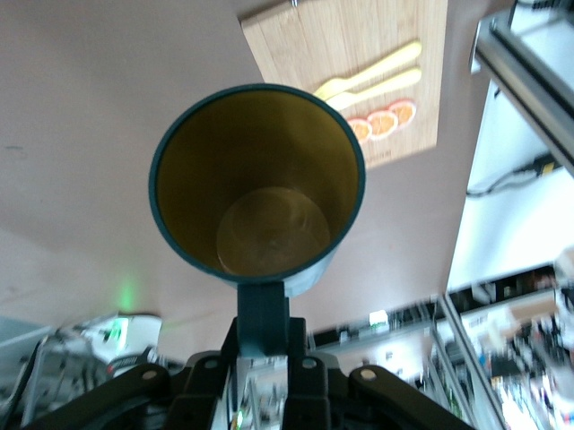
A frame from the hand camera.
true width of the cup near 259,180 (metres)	0.081
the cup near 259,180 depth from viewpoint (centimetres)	21.6
